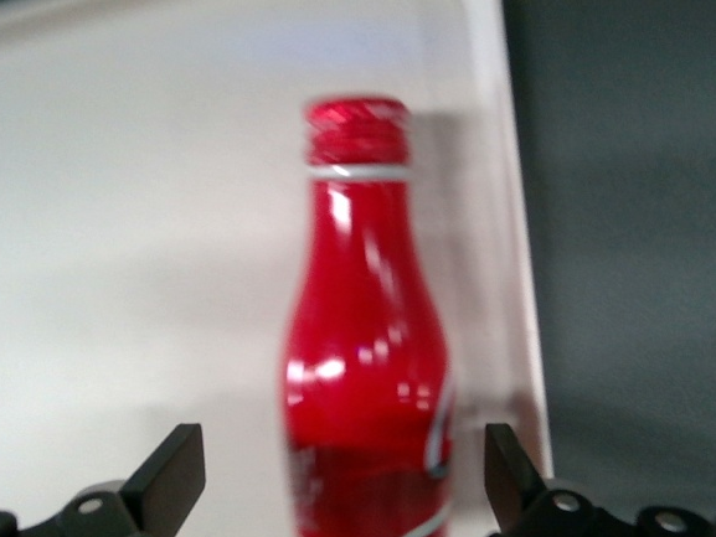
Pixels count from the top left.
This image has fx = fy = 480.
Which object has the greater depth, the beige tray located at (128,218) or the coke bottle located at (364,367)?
the beige tray
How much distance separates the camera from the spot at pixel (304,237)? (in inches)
6.7in
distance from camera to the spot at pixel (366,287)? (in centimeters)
13.9cm
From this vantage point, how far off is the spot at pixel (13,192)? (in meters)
0.194m
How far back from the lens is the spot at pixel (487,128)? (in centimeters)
15.2cm
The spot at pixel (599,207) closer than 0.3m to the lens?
yes
